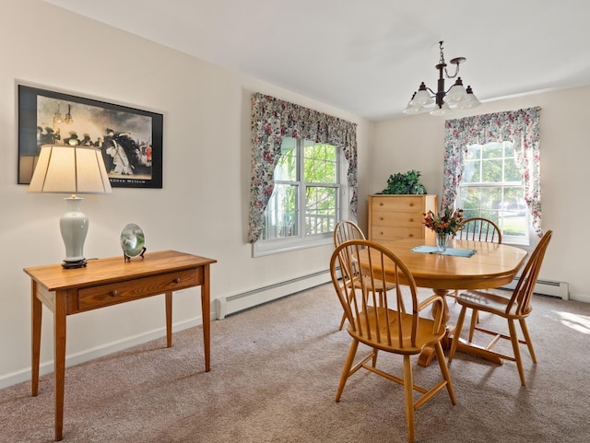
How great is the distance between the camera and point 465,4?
2.07m

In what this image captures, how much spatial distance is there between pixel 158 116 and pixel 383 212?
309cm

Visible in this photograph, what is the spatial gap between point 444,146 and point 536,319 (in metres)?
2.38

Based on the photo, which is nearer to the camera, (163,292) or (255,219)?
(163,292)

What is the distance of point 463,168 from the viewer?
171 inches

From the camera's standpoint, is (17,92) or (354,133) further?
(354,133)

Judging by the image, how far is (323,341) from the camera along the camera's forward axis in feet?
8.55

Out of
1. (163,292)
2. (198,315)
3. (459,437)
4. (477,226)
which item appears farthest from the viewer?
(477,226)

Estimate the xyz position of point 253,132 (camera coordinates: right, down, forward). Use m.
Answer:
(-0.41, -0.88, 3.29)

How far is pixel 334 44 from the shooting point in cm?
263

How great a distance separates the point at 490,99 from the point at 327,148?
6.73ft

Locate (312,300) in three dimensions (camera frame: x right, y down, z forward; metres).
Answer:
(0.19, 0.86, 3.63)

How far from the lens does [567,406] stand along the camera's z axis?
1.78m

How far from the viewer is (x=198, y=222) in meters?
2.93

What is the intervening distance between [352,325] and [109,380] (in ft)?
5.06

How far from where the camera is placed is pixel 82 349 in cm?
228

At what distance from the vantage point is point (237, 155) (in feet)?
10.6

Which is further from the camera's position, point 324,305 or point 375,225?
point 375,225

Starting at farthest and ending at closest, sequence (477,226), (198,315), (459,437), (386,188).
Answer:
(386,188), (477,226), (198,315), (459,437)

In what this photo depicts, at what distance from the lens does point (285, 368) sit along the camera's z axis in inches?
86.4

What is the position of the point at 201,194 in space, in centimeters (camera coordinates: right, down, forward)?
(-83, -24, 294)

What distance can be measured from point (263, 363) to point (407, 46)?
263 cm

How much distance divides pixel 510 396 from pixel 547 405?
0.17m
